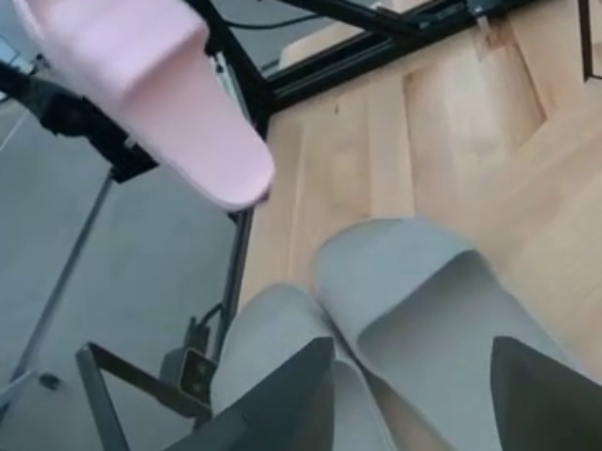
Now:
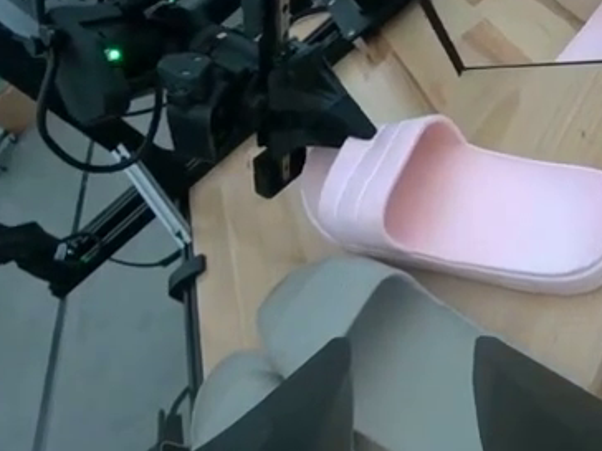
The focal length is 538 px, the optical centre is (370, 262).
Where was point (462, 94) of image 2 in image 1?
[578, 103]
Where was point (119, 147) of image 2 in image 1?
[218, 56]
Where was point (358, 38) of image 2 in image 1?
[482, 17]
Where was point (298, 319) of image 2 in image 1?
[364, 272]
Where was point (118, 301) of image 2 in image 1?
[157, 203]
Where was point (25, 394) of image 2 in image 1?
[48, 262]
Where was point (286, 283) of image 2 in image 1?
[357, 234]
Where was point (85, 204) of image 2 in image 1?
hidden
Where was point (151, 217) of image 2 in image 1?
hidden
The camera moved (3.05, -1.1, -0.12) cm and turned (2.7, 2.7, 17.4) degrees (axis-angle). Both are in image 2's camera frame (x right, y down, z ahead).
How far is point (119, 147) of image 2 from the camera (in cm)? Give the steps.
In image 1: (218, 56)
Lens distortion: small
Without the rotation = (218, 56) rotated by (-2.7, -2.7, -17.4) degrees = (142, 139)
Disparity in x = 142 - 119 = 23 px
Pixels from centre = 142 - 370 = -228 px
Depth = (focal length × move right - pixels from centre × move ahead) / disparity = (538 × 3.05 - (-228) × (-0.12)) / 23 = (1640.9 - 27.36) / 23 = 1613.54 / 23 = 70.2 cm
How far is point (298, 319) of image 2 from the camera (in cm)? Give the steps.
In image 1: (364, 272)
Lens distortion: small
Without the rotation = (364, 272) rotated by (-2.7, -2.7, -17.4) degrees = (346, 302)
Disparity in x = 346 - 298 = 48 px
Pixels from centre = 346 - 370 = -24 px
Depth = (focal length × move right - pixels from centre × move ahead) / disparity = (538 × 3.05 - (-24) × (-0.12)) / 48 = (1640.9 - 2.88) / 48 = 1638.02 / 48 = 34.1 cm
